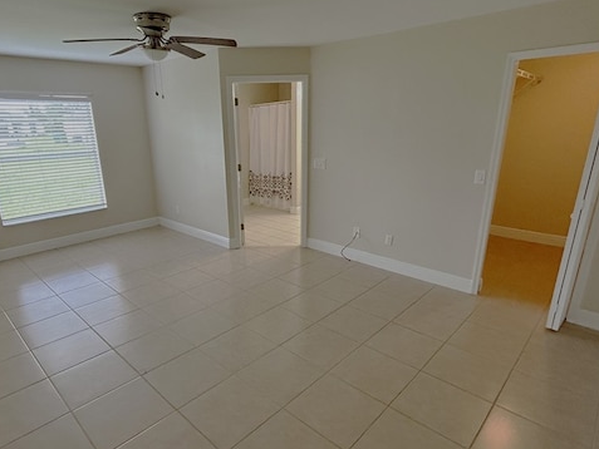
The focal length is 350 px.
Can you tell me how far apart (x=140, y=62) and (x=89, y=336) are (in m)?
3.81

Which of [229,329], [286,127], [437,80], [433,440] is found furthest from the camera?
[286,127]

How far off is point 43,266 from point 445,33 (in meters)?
5.02

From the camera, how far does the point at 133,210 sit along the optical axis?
17.9 feet

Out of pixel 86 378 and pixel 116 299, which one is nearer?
pixel 86 378

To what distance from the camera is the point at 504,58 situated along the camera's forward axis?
302cm

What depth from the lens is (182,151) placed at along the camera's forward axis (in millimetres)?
4955

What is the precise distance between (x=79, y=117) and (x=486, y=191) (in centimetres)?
508

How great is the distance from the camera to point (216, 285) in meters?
3.62

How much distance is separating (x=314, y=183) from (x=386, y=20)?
1896 mm

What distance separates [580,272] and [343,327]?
194 cm

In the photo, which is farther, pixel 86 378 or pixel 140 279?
pixel 140 279

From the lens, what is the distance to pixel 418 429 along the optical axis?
1.95m

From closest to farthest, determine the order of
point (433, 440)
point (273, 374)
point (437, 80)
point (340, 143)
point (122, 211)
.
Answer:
1. point (433, 440)
2. point (273, 374)
3. point (437, 80)
4. point (340, 143)
5. point (122, 211)

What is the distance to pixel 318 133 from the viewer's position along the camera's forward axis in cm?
427

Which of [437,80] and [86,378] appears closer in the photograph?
[86,378]

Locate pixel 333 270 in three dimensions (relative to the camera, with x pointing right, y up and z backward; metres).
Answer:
(0.37, -0.54, -4.04)

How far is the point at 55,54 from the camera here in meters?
4.00

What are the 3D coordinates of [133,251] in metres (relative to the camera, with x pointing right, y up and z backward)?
(-2.29, -0.38, -4.59)

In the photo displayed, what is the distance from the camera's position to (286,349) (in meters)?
2.60

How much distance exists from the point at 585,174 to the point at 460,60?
4.44 ft

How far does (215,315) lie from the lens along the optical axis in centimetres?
304

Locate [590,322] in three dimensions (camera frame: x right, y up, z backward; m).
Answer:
(2.34, -0.81, -3.01)
